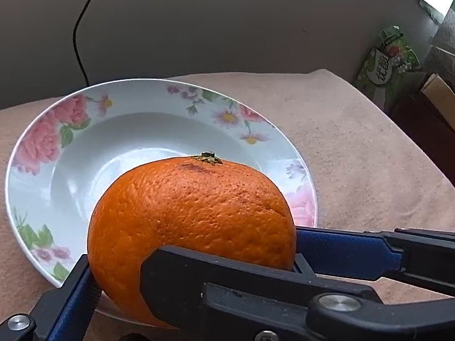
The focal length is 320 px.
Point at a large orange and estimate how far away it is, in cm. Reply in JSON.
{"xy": [208, 203], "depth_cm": 8.4}
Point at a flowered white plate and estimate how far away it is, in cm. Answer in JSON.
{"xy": [105, 129], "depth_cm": 21.0}
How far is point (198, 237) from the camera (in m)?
0.079
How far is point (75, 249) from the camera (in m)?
0.141
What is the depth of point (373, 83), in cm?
68.9
